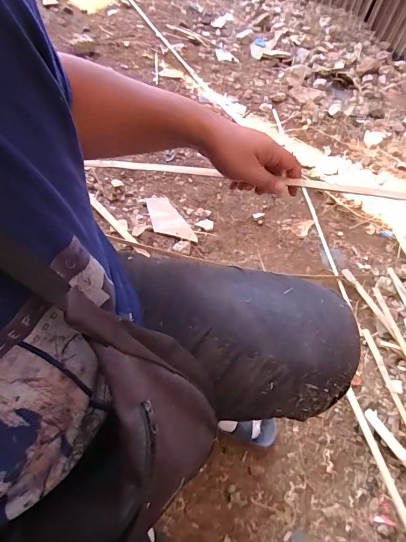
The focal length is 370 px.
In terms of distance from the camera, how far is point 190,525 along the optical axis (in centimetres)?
67.4

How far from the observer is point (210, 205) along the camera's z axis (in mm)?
1069

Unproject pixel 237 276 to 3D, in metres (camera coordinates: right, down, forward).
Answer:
(0.044, 0.007, 0.468)

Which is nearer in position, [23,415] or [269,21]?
[23,415]

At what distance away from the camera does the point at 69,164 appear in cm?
28.3

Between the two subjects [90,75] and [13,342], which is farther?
[90,75]

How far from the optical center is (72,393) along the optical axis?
303 mm

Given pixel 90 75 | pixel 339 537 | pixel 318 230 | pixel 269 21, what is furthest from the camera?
pixel 269 21

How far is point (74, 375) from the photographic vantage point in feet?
0.990

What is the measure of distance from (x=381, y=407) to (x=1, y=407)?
78.6 cm

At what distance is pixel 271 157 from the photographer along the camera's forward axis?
46.7 cm

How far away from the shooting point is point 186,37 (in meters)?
1.505

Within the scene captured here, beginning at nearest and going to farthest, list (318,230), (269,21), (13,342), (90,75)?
1. (13,342)
2. (90,75)
3. (318,230)
4. (269,21)

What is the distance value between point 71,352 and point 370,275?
2.966ft

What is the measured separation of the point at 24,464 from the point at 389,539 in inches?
28.65

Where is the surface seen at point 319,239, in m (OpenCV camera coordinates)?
(0.334, -0.090, 1.047)

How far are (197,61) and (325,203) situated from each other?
31.86 inches

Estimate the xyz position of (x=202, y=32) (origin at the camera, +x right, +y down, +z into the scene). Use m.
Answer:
(-0.001, -1.016, 1.563)

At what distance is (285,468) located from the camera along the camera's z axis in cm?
73.7

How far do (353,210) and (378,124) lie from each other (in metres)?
0.412

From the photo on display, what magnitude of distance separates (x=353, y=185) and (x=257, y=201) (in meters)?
0.329

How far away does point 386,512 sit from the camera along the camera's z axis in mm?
714

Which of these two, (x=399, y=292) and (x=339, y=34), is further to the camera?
(x=339, y=34)
